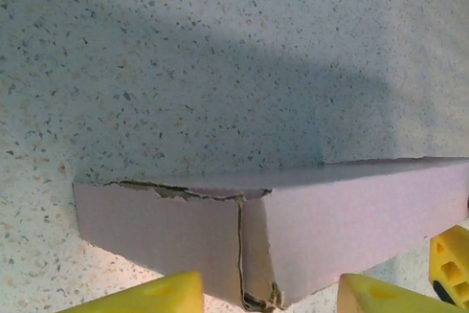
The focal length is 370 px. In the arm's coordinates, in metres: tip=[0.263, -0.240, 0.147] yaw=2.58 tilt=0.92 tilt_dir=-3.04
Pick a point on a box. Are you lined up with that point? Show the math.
Box: pixel (342, 215)
Going straight down, the gripper lands at: (249, 286)
Error right in the image ≈ 0.035 m
Error up in the image ≈ 0.016 m
Image right, in the arm's axes = (cos(yaw), sin(yaw)) = (cos(2.58), sin(2.58)) = (-0.846, 0.533)
Image up, in the arm's axes = (-sin(yaw), cos(yaw)) = (-0.533, -0.846)
Move = error right × image right + error up × image up = 0.035 × (-0.846, 0.533) + 0.016 × (-0.533, -0.846) = (-0.038, 0.005) m
New position = tip + move = (0.263, -0.240) + (-0.038, 0.005) = (0.225, -0.235) m
Distance to move = √((-0.038)² + 0.005²) = 0.038 m
Lined up (within 0.02 m)? 0.038 ≥ 0.02, so no
